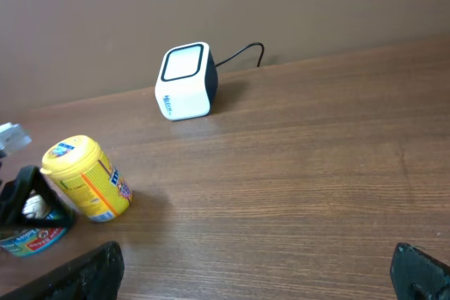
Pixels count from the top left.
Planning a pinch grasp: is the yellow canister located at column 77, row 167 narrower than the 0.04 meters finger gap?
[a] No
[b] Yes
[a] No

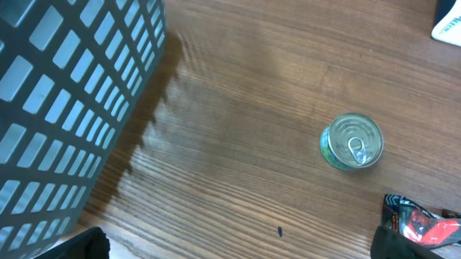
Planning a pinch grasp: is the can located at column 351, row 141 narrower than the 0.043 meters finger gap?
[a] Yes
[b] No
[b] No

